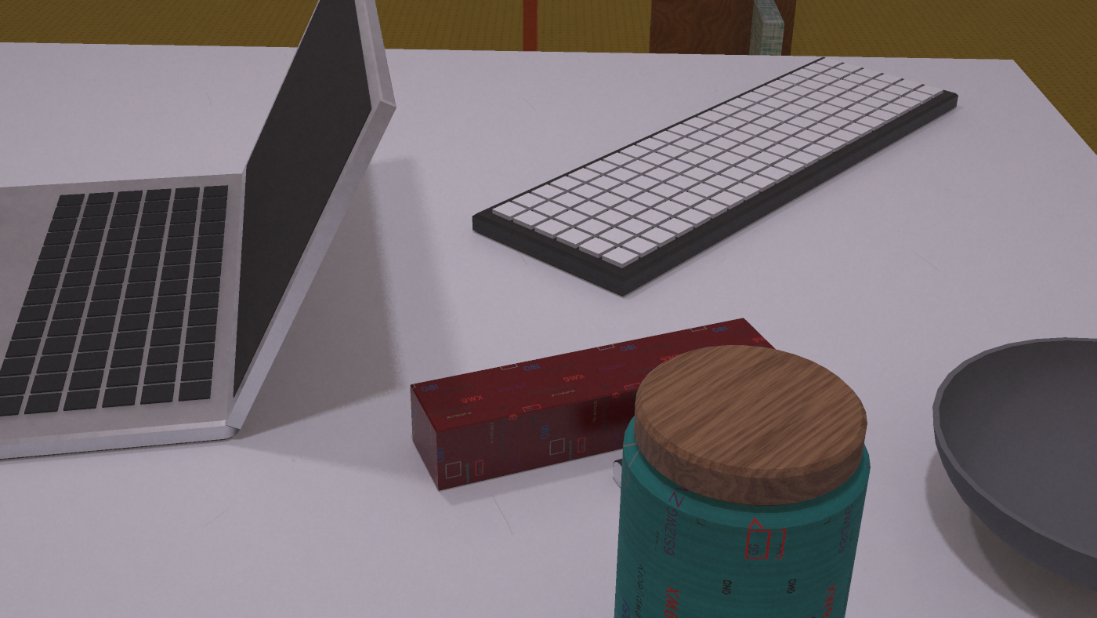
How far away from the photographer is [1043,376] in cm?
67.2

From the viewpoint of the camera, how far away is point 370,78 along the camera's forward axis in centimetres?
62.7

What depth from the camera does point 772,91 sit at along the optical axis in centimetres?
106.0

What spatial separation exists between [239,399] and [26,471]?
0.11m

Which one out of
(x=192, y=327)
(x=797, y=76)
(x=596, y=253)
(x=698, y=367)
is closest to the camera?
(x=698, y=367)

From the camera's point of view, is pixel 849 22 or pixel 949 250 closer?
pixel 949 250

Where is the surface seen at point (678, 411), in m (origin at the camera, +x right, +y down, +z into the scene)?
(0.045, 0.035, 0.448)

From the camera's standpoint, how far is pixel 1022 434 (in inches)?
25.97

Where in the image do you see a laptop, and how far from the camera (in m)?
[183, 266], 0.799 m

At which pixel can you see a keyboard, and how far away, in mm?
(710, 173), 918 mm

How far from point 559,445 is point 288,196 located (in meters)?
0.21

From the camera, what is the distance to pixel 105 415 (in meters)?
0.66

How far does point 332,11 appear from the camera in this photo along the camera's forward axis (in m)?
0.80

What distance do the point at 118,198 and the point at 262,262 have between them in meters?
0.21

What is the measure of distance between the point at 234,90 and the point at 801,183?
0.48 m

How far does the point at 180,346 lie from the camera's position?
0.72 metres

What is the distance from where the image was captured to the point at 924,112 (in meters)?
1.04

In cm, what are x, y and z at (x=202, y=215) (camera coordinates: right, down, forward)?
(-22.8, -6.2, 86.0)

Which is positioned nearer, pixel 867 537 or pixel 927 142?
pixel 867 537
